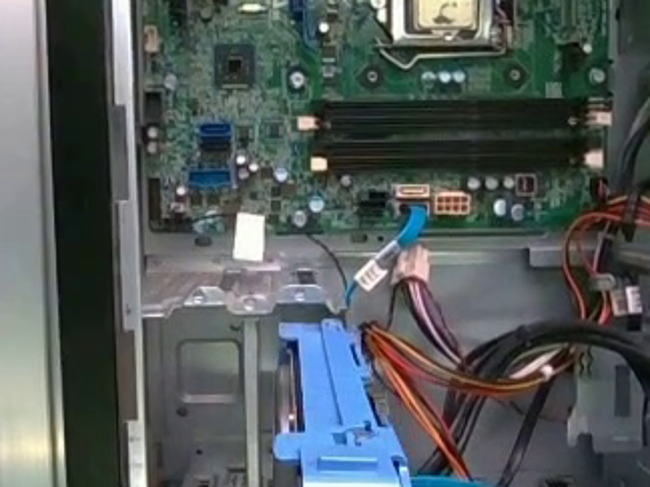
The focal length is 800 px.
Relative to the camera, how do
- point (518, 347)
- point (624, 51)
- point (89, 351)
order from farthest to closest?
1. point (624, 51)
2. point (518, 347)
3. point (89, 351)

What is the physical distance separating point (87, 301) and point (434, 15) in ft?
0.81

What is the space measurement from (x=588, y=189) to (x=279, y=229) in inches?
6.56

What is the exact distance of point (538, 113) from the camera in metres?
0.42

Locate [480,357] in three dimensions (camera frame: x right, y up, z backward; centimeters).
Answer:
(7.7, -5.7, -39.9)

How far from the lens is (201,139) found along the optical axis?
1.361ft

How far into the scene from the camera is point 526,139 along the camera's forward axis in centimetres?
42.3

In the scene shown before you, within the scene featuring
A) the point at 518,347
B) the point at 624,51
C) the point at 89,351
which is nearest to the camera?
the point at 89,351

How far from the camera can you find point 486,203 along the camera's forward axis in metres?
0.43

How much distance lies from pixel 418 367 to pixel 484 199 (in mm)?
104

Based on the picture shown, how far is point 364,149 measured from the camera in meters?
0.42

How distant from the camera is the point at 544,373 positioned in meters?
0.39

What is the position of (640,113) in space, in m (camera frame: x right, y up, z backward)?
(0.168, 0.069, -0.429)

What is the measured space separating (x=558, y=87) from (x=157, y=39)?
21.3cm

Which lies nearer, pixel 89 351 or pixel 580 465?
pixel 89 351

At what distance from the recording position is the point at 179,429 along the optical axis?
0.44m

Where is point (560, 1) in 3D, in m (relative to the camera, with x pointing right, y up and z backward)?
(0.124, 0.128, -0.424)

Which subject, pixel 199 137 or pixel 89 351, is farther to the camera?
pixel 199 137

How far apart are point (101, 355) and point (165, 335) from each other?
0.577 feet

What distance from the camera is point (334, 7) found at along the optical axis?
415 millimetres

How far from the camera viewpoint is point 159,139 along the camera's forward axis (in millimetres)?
415

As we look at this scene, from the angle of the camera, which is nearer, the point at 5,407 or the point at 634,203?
the point at 634,203
